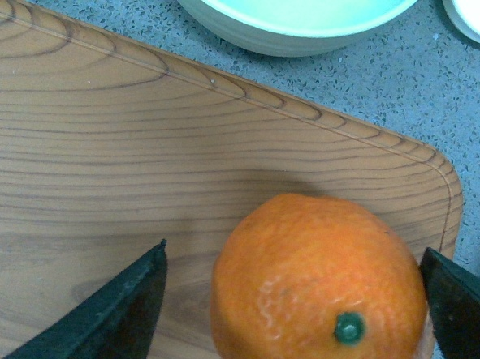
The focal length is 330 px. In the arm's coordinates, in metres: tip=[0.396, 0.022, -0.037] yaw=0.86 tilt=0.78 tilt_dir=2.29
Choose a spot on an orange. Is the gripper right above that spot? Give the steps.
Orange: pixel (317, 292)
Going straight down, the gripper lands at: (292, 258)
Error right in the picture ≈ 0.001 m
Error up in the picture ≈ -0.010 m
Picture right, in the arm's axes = (cos(yaw), sin(yaw)) = (cos(0.86), sin(0.86)) = (0.652, 0.758)
Picture up, in the arm's axes = (-sin(yaw), cos(yaw)) = (-0.758, 0.652)
Move = error right × picture right + error up × picture up = 0.001 × (0.652, 0.758) + (-0.010) × (-0.758, 0.652) = (0.008, -0.006) m
Target = tip + move = (0.396, 0.022) + (0.008, -0.006) = (0.404, 0.016) m
Length of the move = √(0.008² + (-0.006)²) = 0.010 m
Lined up (within 0.02 m)? 0.010 < 0.02, so yes
